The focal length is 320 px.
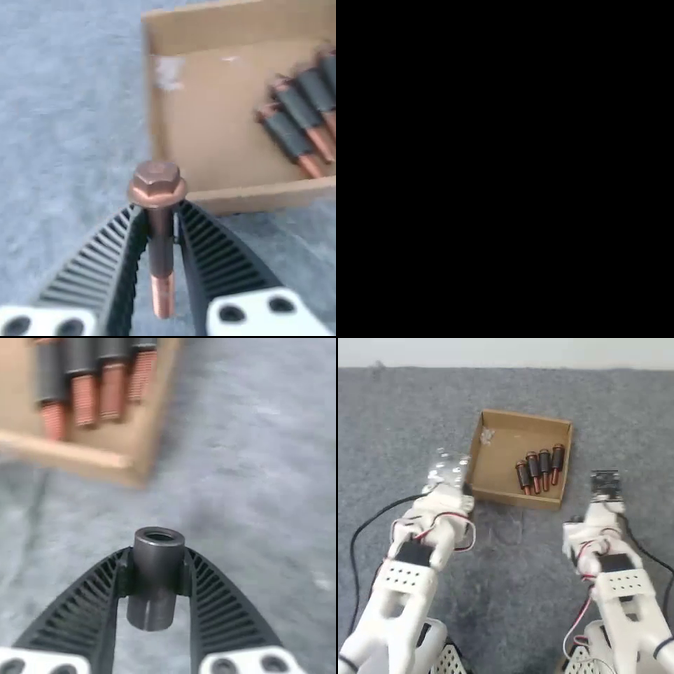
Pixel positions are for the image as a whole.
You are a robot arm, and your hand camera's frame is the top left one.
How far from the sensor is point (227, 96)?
28.1 centimetres

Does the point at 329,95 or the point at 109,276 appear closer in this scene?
the point at 109,276

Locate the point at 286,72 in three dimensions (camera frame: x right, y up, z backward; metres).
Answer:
(0.108, 0.087, -0.285)

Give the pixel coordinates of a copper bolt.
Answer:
(158, 238)

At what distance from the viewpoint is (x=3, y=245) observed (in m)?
0.229

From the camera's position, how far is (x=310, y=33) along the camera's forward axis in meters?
0.294

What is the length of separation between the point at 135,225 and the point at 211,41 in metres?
0.238

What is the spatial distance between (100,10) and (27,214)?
227mm

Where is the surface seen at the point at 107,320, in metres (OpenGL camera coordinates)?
(-0.014, -0.036, -0.076)

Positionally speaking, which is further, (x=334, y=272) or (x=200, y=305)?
(x=334, y=272)

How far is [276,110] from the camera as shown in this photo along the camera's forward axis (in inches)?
10.05

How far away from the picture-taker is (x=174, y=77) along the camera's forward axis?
293 millimetres

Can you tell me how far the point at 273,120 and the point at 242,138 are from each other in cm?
2.9

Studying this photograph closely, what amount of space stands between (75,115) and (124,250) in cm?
20.4

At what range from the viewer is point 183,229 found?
10.9cm

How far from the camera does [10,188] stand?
24.8cm

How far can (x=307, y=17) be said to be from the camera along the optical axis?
0.282 meters

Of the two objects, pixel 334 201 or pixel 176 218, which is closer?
pixel 176 218
